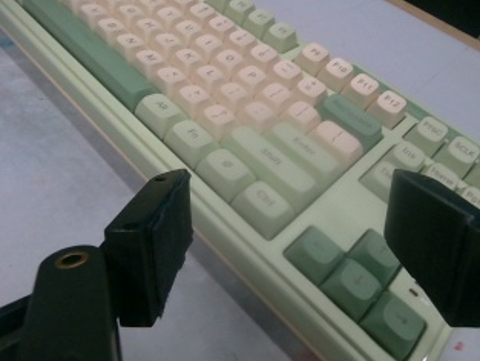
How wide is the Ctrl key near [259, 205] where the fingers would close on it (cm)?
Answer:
~2.2 cm
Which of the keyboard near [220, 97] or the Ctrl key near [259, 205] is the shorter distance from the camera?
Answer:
the Ctrl key
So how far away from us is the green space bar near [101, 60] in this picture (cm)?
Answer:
~17.6 cm
